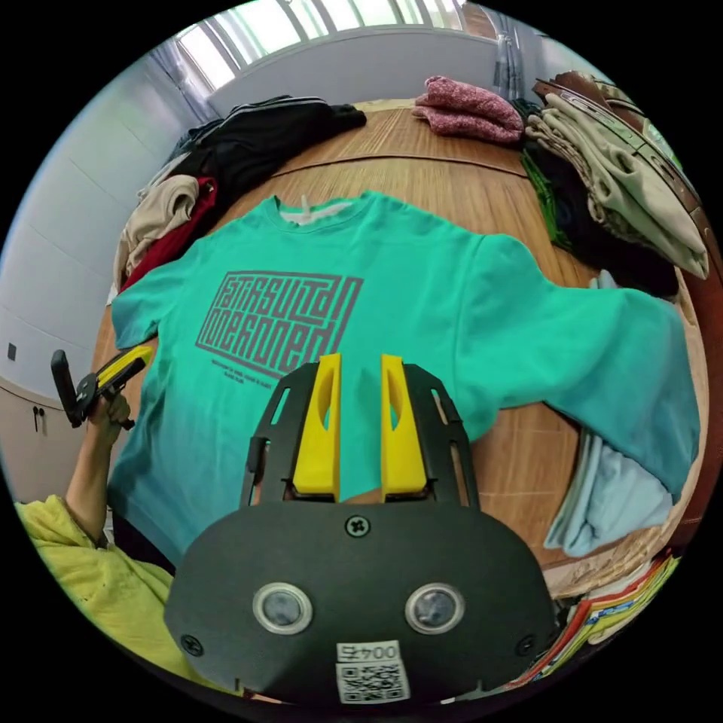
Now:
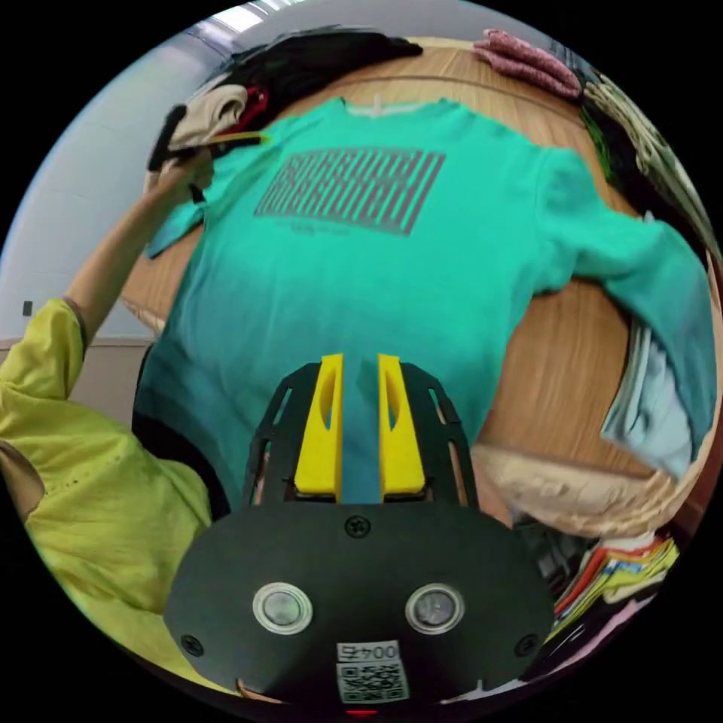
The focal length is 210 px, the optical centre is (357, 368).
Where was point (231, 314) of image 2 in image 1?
[186, 447]
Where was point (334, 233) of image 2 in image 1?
[260, 384]
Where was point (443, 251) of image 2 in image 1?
[355, 410]
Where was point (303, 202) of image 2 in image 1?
[235, 340]
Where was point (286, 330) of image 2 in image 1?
[230, 474]
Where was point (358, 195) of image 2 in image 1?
[278, 340]
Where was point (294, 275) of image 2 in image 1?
[231, 424]
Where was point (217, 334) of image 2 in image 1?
[177, 461]
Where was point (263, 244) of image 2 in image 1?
[204, 383]
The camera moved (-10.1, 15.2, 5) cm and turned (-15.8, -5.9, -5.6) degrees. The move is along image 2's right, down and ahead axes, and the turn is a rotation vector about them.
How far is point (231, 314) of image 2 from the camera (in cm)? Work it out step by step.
Same point in image 1: (186, 447)
Lens distortion: too large to triangulate
Depth by eye ~ 40.8 cm
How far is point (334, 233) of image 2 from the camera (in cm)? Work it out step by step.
Same point in image 1: (260, 384)
Lens distortion: too large to triangulate
Depth by eye ~ 33.1 cm
